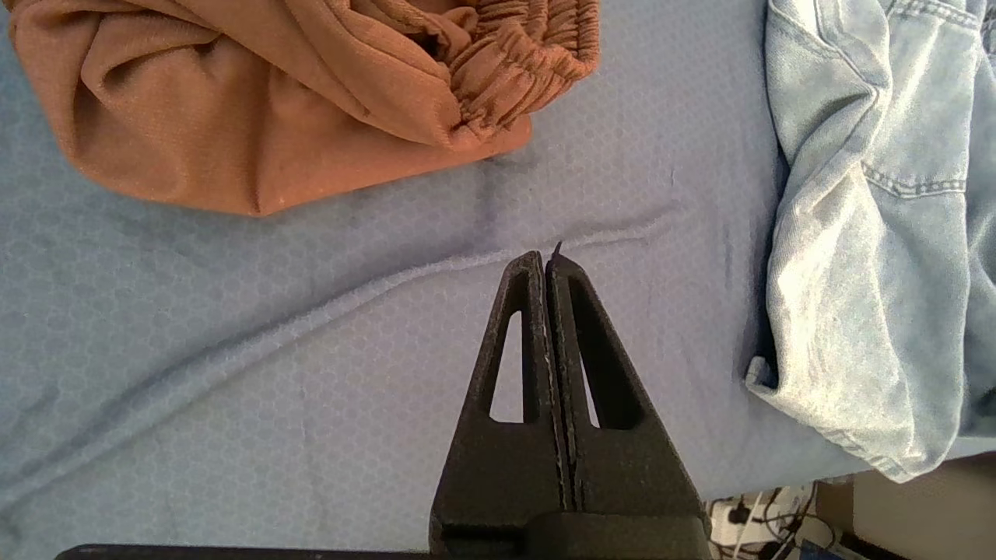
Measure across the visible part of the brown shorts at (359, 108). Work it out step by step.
Physical size ~ 17.8 cm
Edge pixels: (42, 108), (543, 108)
Size in the image = 543 - 42 = 501 px
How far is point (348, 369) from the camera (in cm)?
24.9
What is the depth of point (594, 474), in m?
0.074
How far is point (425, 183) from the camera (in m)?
0.261
